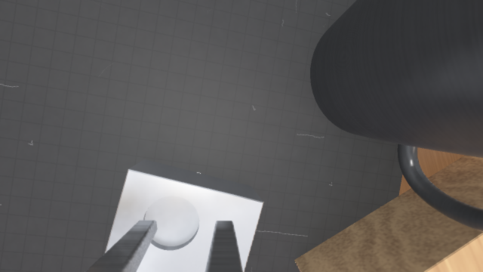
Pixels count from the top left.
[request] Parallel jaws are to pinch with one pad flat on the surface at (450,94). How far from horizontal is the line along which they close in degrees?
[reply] 0 deg
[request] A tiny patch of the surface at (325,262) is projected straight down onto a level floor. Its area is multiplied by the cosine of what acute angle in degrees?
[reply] 90 deg
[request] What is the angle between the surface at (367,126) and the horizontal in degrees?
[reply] 86 deg
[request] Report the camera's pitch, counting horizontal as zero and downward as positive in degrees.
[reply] 81 deg
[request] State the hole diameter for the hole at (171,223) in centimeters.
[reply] 2.7 cm
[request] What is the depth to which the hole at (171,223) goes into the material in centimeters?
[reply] 0.4 cm
